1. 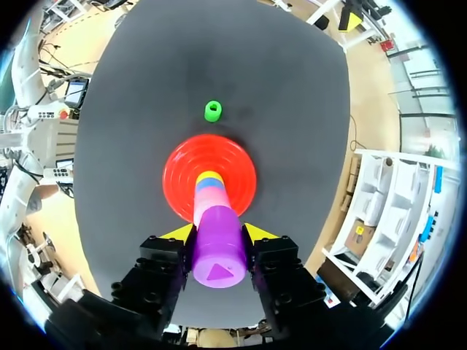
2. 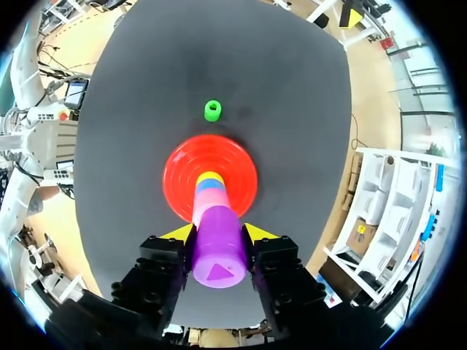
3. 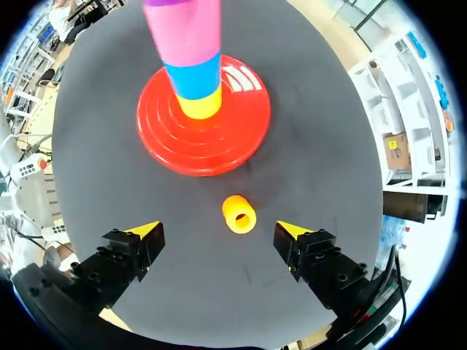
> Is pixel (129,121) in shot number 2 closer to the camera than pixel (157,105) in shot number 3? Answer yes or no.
No.
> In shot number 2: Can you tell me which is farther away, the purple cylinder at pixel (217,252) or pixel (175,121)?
pixel (175,121)
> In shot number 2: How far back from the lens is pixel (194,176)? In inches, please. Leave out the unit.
10.2
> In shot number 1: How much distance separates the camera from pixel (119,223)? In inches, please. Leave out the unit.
11.3
